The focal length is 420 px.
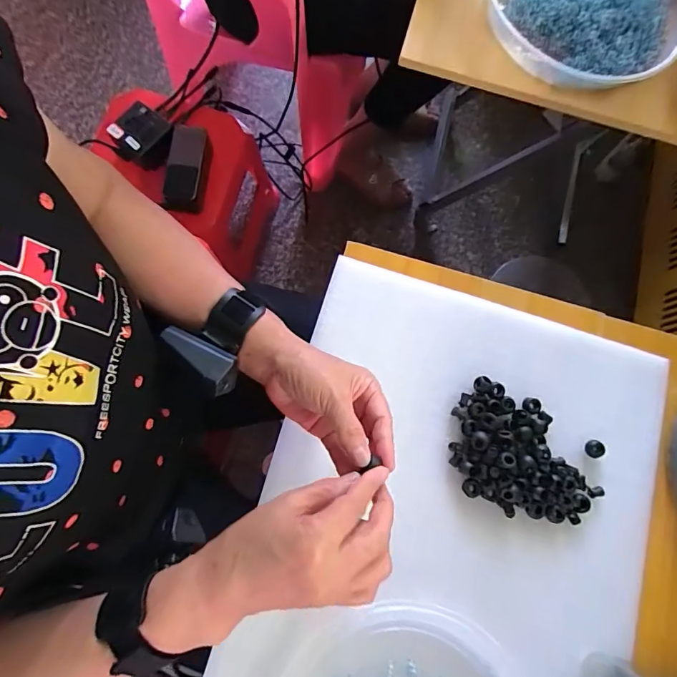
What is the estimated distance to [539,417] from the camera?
0.443 m

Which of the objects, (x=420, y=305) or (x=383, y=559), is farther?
(x=420, y=305)

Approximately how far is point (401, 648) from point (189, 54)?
3.631 ft

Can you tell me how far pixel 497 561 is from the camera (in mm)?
412

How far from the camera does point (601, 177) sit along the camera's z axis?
4.311ft

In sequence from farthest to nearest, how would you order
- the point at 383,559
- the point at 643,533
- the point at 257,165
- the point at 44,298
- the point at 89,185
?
the point at 257,165 > the point at 643,533 > the point at 89,185 > the point at 383,559 > the point at 44,298

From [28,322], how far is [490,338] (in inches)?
15.96

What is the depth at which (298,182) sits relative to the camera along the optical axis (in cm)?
115.2

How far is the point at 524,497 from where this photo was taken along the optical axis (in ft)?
1.392

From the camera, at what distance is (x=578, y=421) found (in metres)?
0.451

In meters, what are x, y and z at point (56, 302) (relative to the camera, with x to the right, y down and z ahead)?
(-0.171, -0.022, 0.257)

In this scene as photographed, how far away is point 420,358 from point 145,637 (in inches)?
12.92

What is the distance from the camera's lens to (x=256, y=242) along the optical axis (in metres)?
1.120

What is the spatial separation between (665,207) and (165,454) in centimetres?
136.1

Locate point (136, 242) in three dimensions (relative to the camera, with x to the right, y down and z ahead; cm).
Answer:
(-17.4, -8.2, 36.5)

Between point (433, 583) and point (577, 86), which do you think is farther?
point (577, 86)

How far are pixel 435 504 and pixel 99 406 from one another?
31.7cm

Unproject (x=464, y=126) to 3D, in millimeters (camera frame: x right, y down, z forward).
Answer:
(415, -696, 1395)

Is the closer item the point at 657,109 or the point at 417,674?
the point at 417,674

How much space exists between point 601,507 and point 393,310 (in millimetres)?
294

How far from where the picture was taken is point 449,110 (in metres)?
1.251

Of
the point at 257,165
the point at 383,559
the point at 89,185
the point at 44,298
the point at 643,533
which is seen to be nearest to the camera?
the point at 44,298

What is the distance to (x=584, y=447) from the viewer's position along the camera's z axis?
447 millimetres
